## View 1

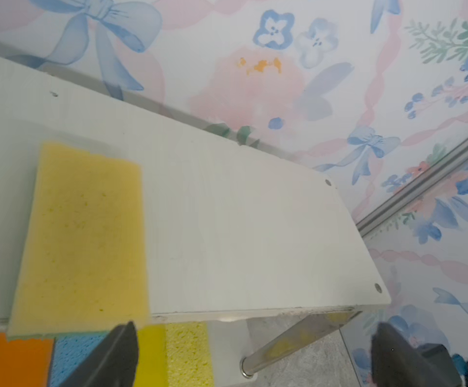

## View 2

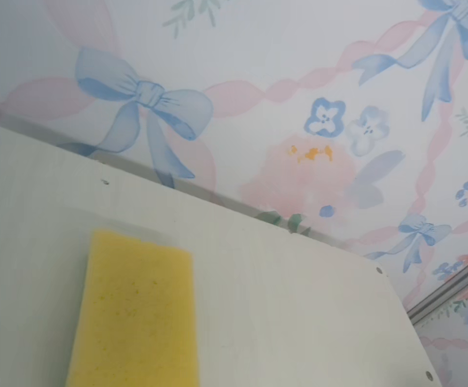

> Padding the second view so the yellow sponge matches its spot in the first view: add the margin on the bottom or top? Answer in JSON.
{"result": "bottom"}
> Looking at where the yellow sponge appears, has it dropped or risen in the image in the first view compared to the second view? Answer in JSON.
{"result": "risen"}
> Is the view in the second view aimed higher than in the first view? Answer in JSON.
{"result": "yes"}
